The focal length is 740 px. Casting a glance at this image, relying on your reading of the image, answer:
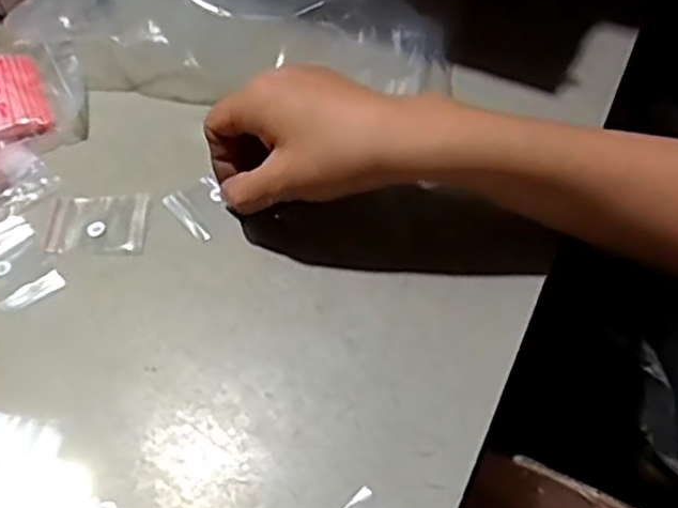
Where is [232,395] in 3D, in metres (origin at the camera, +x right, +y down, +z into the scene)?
(-0.055, 0.073, 0.385)

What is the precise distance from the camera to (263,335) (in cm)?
40.2

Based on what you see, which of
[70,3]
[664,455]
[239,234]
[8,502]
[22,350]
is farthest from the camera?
[664,455]

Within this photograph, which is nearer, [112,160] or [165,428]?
[165,428]

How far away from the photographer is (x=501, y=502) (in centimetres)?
46.7

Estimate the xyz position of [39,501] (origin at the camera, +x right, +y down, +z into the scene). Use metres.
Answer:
(-0.141, 0.116, 0.353)

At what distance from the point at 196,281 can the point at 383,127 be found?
13.9 cm

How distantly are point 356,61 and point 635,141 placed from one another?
209 mm

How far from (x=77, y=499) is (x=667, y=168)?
33.0 cm

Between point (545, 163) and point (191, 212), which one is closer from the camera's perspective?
point (545, 163)

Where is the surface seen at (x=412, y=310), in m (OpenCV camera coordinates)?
(0.040, 0.031, 0.405)

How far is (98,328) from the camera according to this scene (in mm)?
406

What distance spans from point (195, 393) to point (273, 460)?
0.06 m

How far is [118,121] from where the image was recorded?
0.48 metres

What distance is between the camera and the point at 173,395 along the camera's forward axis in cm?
38.5

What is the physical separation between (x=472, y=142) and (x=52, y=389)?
24.8 cm

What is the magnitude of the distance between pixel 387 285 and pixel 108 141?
0.21 meters

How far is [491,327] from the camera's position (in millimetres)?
400

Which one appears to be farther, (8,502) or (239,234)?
(239,234)

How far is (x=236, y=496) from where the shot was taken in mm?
357

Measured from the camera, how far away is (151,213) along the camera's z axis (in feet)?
1.45

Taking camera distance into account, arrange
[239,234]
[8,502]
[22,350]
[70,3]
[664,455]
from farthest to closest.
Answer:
[664,455] > [70,3] > [239,234] > [22,350] > [8,502]

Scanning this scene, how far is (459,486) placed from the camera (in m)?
0.36
